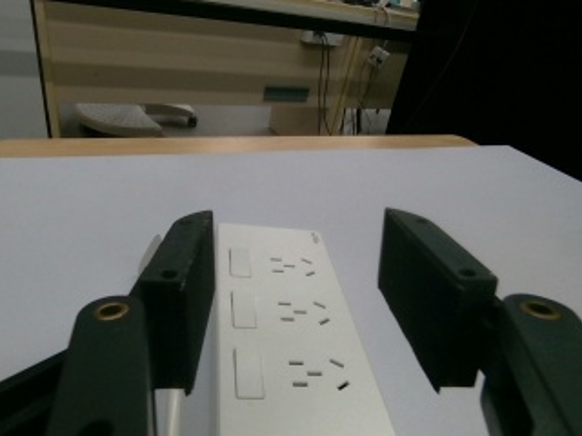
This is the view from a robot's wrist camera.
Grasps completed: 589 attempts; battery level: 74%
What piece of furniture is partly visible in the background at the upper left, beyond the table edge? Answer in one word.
Chair
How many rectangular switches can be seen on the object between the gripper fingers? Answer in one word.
Three
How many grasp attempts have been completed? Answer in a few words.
589 attempts
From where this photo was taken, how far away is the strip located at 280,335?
Close to 22.7 centimeters.
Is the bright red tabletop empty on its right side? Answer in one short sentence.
The tabletop is not bright red; it is a pale white.
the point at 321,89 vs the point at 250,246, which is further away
The point at 321,89, it's more distant.
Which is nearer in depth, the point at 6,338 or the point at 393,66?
Pretty sure it's the point at 6,338.
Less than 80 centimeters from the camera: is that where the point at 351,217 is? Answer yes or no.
yes
